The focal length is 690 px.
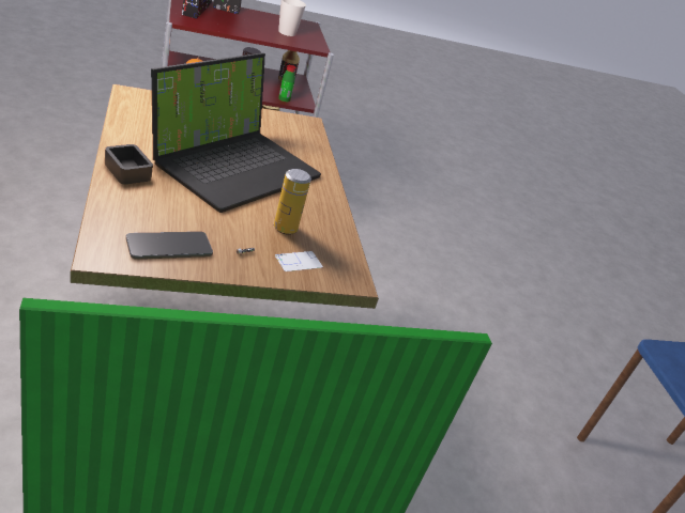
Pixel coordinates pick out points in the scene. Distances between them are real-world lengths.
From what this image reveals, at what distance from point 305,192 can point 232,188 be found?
207mm

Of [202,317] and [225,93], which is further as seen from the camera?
[225,93]

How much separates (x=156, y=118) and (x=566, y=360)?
193.4 cm

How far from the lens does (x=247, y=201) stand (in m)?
1.50

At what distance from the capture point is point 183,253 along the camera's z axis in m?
1.30

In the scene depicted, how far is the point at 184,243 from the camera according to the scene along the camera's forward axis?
1.32 m

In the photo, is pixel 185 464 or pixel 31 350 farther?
pixel 185 464

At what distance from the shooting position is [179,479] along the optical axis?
99.9 centimetres

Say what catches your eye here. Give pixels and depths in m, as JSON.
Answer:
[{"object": "can", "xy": [292, 201], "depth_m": 1.400}, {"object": "laptop", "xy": [217, 131], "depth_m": 1.652}, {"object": "card", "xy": [299, 261], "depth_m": 1.385}, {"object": "tray", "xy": [128, 164], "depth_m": 1.511}]

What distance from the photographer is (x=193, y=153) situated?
1.60m

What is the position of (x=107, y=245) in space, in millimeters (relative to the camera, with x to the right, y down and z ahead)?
(-435, -21, 1275)

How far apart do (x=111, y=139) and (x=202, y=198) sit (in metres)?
0.30

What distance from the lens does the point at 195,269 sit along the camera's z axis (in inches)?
50.47

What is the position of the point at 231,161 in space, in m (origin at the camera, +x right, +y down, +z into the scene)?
(-0.259, -0.222, 1.613)

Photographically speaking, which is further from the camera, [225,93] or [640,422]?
[640,422]

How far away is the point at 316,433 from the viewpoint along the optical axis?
988 millimetres

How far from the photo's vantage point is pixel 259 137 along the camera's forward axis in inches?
68.94

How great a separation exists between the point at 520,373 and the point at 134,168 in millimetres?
1725
